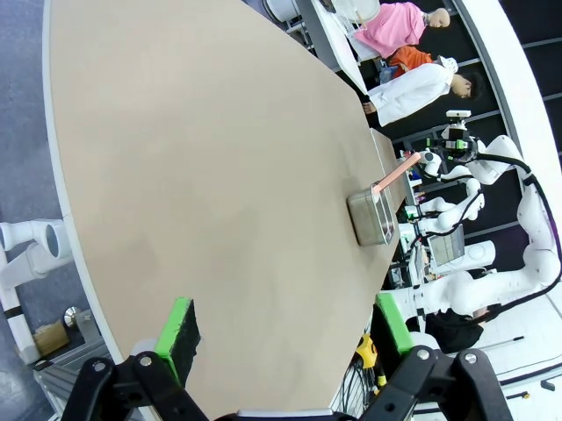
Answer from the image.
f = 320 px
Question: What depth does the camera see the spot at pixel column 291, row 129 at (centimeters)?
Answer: Around 46 centimeters

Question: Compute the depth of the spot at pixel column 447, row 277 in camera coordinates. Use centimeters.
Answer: Around 105 centimeters

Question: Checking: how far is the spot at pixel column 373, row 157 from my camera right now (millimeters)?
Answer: Around 1080 millimeters

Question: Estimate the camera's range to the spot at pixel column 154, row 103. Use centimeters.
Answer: Around 23 centimeters

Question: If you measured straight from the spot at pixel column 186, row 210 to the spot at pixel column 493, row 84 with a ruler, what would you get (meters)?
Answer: Around 4.60 meters

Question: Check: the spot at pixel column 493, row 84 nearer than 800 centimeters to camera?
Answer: Yes

